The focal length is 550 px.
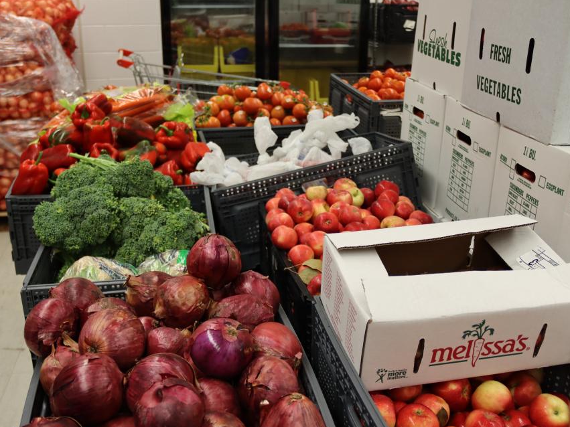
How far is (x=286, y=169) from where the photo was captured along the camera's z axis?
88.1 inches

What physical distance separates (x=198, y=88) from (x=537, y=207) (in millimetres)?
3454

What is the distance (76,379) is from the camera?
0.95 m

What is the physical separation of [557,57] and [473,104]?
39cm

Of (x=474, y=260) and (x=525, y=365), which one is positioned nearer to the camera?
(x=525, y=365)

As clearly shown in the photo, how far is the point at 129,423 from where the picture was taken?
954mm

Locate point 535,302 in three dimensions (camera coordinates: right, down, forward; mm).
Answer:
(452, 161, 998)

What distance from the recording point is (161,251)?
1.88 metres

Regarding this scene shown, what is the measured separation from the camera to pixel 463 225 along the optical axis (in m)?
1.22

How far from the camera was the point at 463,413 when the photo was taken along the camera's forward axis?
3.62 feet

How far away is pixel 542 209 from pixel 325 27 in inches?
182

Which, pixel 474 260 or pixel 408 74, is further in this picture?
pixel 408 74

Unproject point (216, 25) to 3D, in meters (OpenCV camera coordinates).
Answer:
(-0.65, -1.78, 5.23)

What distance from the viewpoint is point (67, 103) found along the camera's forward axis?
2846 mm

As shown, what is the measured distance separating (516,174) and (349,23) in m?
4.49

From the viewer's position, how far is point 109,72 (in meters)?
4.62

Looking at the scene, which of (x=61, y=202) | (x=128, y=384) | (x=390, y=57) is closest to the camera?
(x=128, y=384)

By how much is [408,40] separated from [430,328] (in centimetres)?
458

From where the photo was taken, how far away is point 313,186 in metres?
1.97

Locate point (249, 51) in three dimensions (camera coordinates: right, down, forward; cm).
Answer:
(-34, -156, 534)

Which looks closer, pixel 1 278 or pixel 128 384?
pixel 128 384

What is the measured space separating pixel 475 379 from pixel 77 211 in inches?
53.3

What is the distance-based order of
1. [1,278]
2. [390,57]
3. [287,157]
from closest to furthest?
[287,157]
[1,278]
[390,57]
